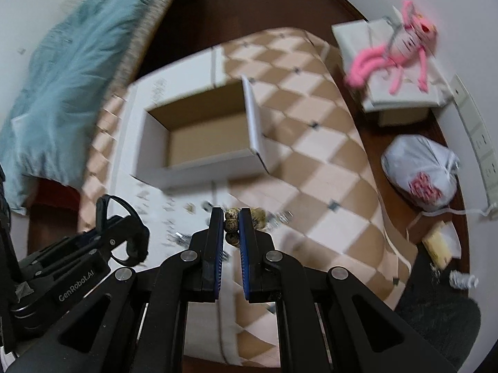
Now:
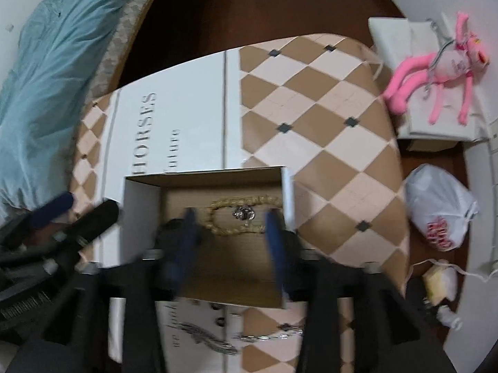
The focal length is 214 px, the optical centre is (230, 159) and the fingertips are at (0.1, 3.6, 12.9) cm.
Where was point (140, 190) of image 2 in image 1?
[153, 124]
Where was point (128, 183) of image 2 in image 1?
[146, 116]
